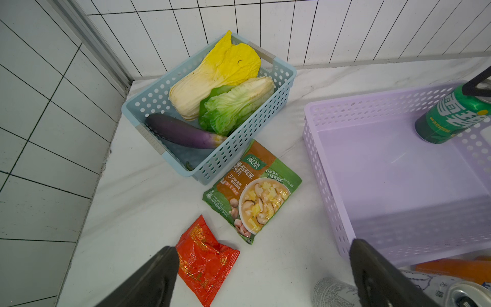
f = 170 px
If you want to line up with the red packet at pixel (x=207, y=258), is it a left or a right move?
Answer: left
If you want to line up with the basket at pixel (x=406, y=190), is it a left or a right move?
Answer: right
you're the gripper. is the green snack packet at pixel (x=254, y=189) less than 0.1 m from your fingertips?
Answer: nope
What's the remaining forward stroke to the red packet at pixel (x=207, y=258)?
Answer: 0.109 m
Should the gripper go up or down in the onboard camera view so it's aimed squarely at the red packet at pixel (x=207, y=258)?
Answer: down
